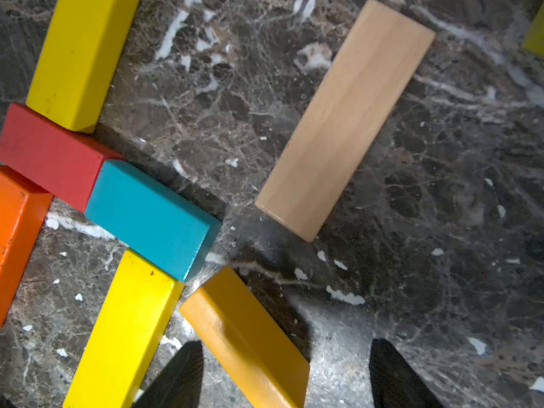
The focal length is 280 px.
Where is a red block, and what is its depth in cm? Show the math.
Pixel: (57, 157)
Opposite edges: (36, 183), (67, 130)
Span in the image = √((67 - 36)² + (183 - 130)²) = 61 px
Real span ≈ 3.1 cm
Depth = focal length × real span / span in the image = 280 × 3.1 / 61 = 14.2 cm
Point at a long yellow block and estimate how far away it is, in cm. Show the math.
Pixel: (262, 360)
Opposite edges: (226, 371), (280, 328)
Span in the image = √((280 - 226)² + (371 - 328)²) = 69 px
Real span ≈ 2.9 cm
Depth = focal length × real span / span in the image = 280 × 2.9 / 69 = 11.8 cm
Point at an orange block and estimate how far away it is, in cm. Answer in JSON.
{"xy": [13, 203], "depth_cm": 14.4}
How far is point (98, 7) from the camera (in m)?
0.129
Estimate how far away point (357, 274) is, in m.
0.128
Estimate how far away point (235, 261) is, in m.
0.139
